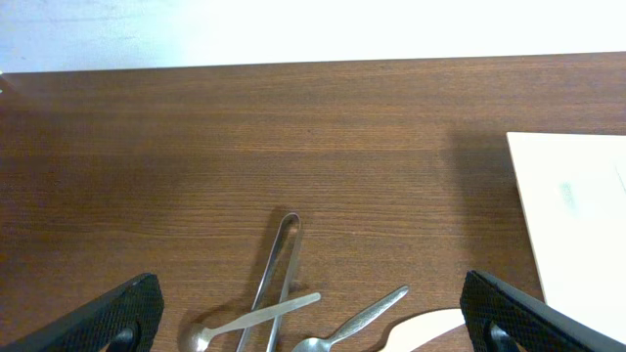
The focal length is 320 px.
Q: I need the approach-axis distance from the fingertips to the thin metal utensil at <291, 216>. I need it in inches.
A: 8.5 in
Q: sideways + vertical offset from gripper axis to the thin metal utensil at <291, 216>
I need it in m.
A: left: 0.024 m, then down: 0.116 m
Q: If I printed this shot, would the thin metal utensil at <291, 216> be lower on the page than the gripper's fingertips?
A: no
